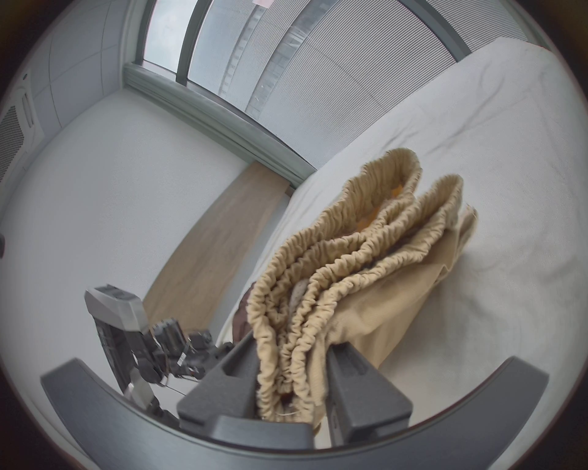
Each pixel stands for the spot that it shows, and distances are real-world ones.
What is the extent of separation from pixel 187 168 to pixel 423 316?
1.480 m

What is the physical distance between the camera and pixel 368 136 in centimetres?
69.5

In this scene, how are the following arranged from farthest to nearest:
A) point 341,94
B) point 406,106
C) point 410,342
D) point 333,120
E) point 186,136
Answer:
1. point 186,136
2. point 333,120
3. point 341,94
4. point 406,106
5. point 410,342

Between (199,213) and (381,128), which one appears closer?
(381,128)

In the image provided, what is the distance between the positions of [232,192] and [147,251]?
0.713 meters

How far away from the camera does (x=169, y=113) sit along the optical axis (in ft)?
3.420

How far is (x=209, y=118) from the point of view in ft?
3.417

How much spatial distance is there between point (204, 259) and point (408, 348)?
1.016 m

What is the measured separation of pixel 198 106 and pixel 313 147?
3.361ft

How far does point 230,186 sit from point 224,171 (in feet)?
0.684

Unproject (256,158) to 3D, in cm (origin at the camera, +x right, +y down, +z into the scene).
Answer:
(-32.3, -67.4, 127.6)

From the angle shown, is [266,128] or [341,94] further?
[266,128]

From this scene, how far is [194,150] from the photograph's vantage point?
43.86 inches

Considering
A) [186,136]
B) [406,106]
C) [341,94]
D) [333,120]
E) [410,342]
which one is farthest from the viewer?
[186,136]

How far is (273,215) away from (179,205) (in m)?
0.702

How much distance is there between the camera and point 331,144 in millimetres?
1101

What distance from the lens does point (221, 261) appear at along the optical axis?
0.933 m

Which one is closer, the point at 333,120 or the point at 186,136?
the point at 333,120

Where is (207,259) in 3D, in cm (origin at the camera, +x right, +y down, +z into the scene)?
(-52.9, 14.6, 89.6)

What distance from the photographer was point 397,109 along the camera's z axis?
0.580 metres

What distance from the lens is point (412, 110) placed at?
44.6cm

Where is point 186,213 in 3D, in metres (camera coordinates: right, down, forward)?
(-0.736, -0.156, 0.960)

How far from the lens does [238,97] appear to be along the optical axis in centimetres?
101.0
